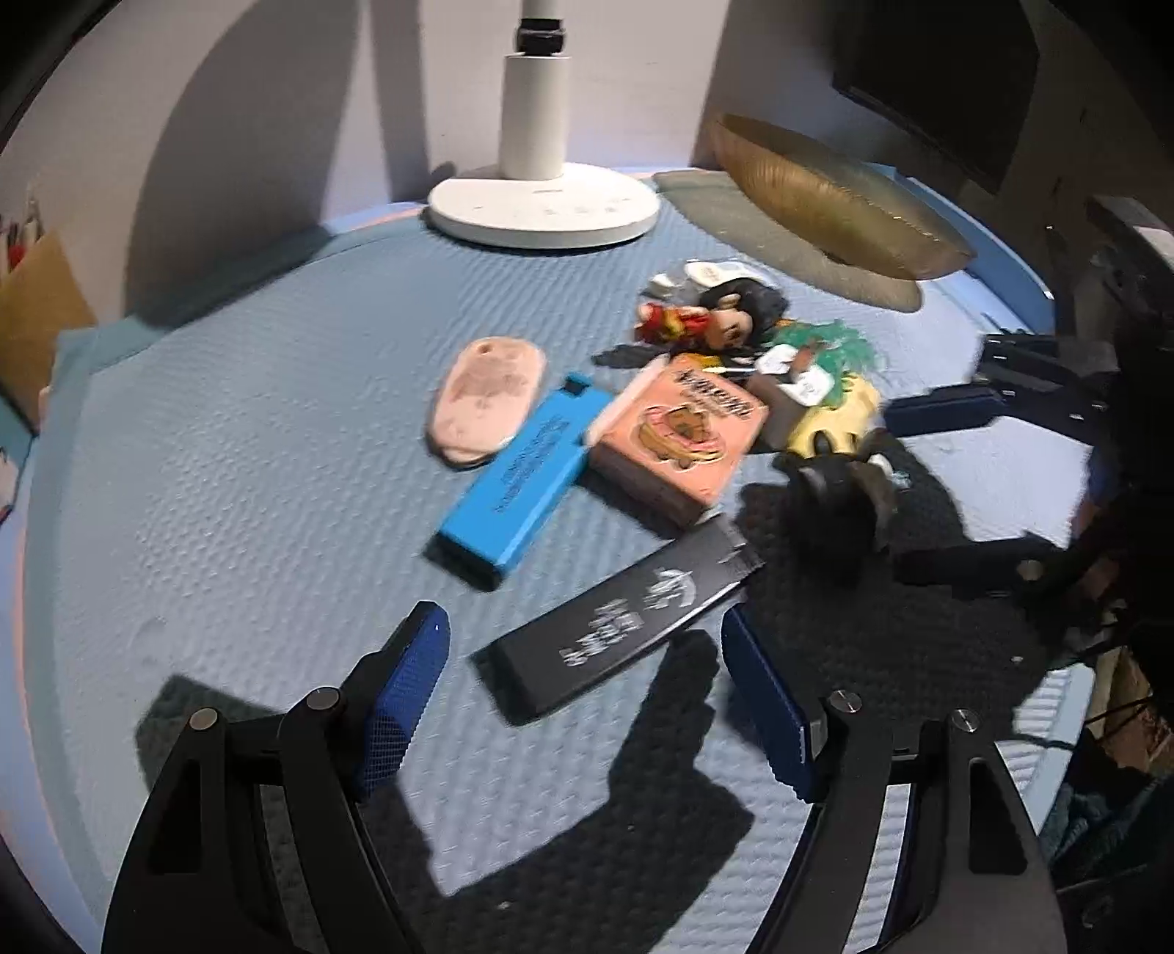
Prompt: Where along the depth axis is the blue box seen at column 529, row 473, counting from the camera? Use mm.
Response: 134 mm

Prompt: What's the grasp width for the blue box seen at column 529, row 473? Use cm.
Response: 2.4 cm

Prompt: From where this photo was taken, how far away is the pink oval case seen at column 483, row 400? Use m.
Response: 0.150 m

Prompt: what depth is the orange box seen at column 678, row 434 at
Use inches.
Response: 5.5 in

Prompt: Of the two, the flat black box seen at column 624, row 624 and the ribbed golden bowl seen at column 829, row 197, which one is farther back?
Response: The ribbed golden bowl

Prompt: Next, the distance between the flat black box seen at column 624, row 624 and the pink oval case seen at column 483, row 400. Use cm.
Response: 8.8 cm

